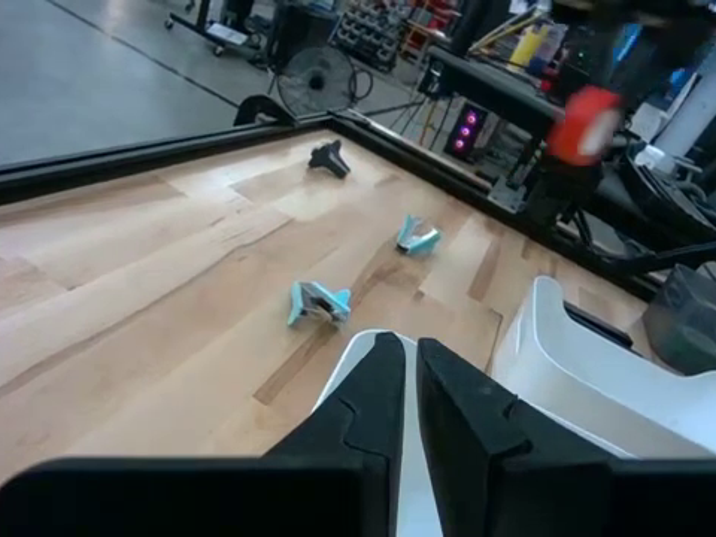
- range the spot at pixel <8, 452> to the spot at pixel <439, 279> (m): 0.37
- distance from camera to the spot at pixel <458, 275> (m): 0.52
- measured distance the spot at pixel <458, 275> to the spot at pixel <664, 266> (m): 0.43
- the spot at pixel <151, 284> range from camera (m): 0.33
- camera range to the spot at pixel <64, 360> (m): 0.26
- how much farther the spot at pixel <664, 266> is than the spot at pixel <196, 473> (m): 0.70
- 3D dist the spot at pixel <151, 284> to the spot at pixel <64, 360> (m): 0.08
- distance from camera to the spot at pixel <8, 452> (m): 0.21
